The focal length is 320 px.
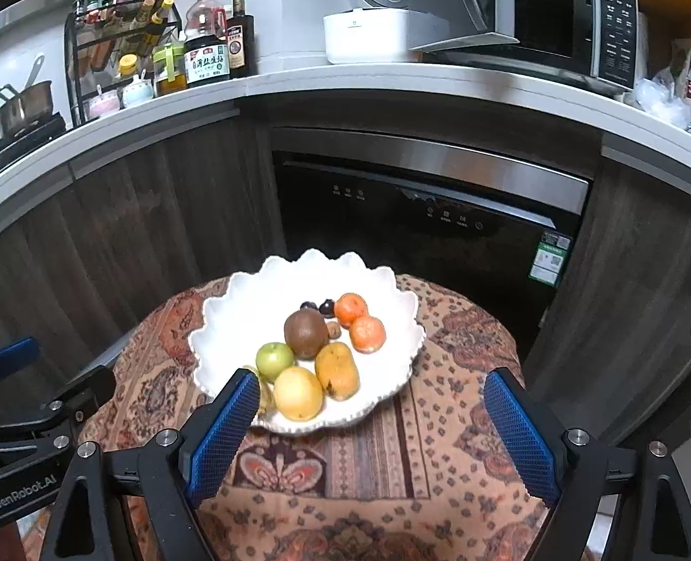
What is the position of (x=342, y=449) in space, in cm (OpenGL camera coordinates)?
(-0.6, -18.1, -30.9)

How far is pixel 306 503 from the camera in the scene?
0.26 metres

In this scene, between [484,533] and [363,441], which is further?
[363,441]

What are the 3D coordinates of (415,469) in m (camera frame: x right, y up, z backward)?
(0.069, -0.195, -0.281)

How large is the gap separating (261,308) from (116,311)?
323 millimetres

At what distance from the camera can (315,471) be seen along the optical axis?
0.950 feet

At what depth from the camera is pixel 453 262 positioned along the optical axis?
518mm

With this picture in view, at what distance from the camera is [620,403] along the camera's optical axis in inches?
16.56

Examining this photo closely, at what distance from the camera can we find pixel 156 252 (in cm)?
53.9

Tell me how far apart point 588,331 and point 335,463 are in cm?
44.4

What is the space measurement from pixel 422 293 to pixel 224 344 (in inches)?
12.04

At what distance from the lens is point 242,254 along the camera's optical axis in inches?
28.93

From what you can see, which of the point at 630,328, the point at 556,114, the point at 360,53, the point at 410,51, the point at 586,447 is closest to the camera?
the point at 586,447

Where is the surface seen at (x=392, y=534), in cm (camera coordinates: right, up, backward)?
(3.9, -24.0, -22.7)

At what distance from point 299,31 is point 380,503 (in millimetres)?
979

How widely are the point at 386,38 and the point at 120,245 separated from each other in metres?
0.70

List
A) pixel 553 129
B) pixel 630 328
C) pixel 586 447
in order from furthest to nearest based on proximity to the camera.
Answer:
pixel 630 328 > pixel 553 129 > pixel 586 447

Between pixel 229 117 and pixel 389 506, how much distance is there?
27.38 inches

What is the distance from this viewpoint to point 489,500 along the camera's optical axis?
0.24 metres

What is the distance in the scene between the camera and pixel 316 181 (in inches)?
23.82

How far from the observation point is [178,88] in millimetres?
547

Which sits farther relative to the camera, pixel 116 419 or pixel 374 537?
pixel 116 419

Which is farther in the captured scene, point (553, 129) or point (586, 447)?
point (553, 129)
